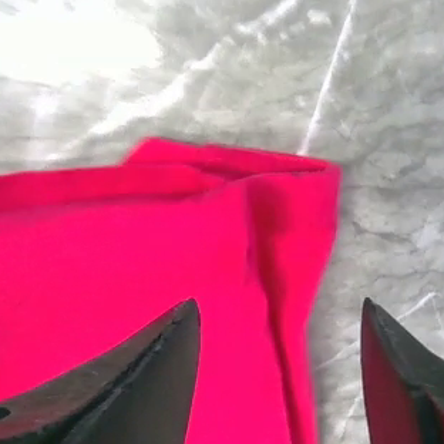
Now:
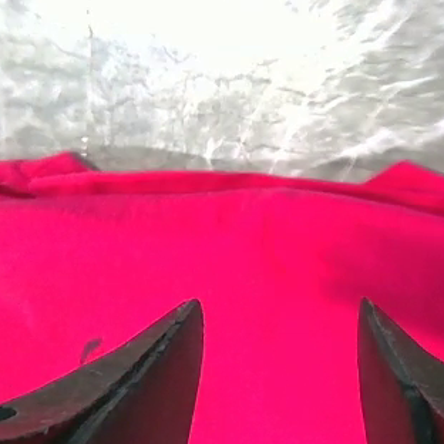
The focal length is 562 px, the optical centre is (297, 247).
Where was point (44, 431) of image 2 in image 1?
on the gripper
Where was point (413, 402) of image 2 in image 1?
on the gripper
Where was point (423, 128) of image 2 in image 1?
[155, 96]
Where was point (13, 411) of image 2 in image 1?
on the gripper
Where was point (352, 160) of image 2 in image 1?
[100, 135]
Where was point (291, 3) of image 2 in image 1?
[7, 3]
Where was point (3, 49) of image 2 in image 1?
out of view
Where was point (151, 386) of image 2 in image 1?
on the gripper
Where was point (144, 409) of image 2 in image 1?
on the gripper
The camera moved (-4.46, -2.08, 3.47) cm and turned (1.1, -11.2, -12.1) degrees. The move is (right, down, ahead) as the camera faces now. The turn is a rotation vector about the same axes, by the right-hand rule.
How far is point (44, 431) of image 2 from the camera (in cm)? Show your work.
In image 1: it moves with the camera, so can't triangulate
Depth by eye: about 6.3 cm
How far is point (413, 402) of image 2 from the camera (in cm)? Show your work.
In image 1: it moves with the camera, so can't triangulate
Depth by eye: about 8.2 cm
